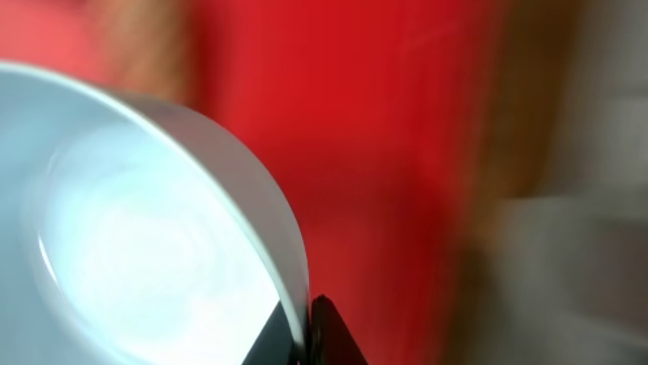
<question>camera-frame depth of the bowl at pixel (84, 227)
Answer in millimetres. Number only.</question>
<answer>146</answer>
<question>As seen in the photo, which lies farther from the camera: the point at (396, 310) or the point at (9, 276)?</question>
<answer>point at (396, 310)</answer>
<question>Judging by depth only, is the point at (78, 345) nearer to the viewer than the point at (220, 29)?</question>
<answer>Yes</answer>
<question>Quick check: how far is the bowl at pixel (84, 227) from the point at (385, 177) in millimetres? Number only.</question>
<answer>131</answer>
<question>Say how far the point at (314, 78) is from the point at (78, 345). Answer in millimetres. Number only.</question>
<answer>145</answer>
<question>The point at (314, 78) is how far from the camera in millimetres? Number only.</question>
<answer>200</answer>
